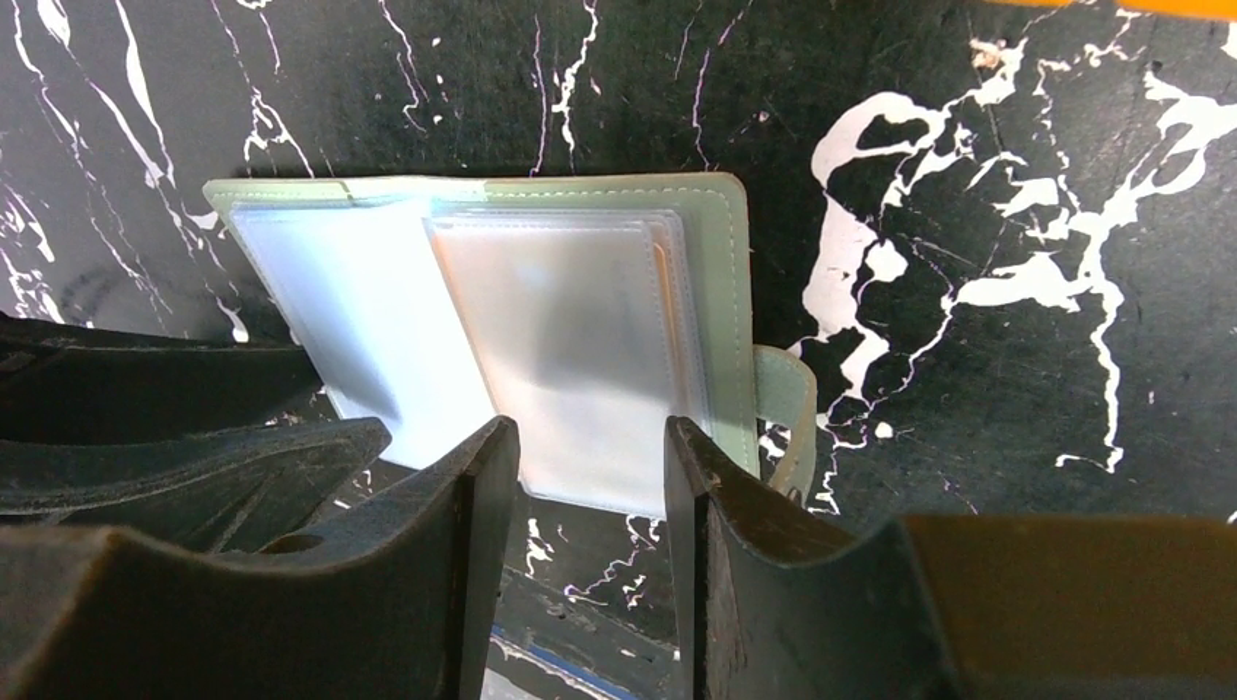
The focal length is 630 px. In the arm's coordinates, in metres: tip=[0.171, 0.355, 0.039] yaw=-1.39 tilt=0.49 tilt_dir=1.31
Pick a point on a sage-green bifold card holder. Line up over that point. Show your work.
Sage-green bifold card holder: at (534, 299)
Where the gripper would land: (613, 392)
Offset right in the image ≈ -0.020 m
Offset up in the image ≈ 0.023 m
Image right, in the arm's axes = (cos(yaw), sin(yaw)) = (cos(-1.39), sin(-1.39)) = (0.180, -0.984)
Image up, in the arm's axes = (-sin(yaw), cos(yaw)) = (0.984, 0.180)
Move = offset right * image right + offset up * image up = -0.020 * (0.180, -0.984) + 0.023 * (0.984, 0.180) = (0.019, 0.024) m
Target = tip + move = (0.171, 0.355) + (0.019, 0.024) = (0.190, 0.379) m
Distance to move = sqrt(0.019^2 + 0.024^2) = 0.031 m
Already lined up (within 0.02 m)? 0.031 >= 0.02, so no
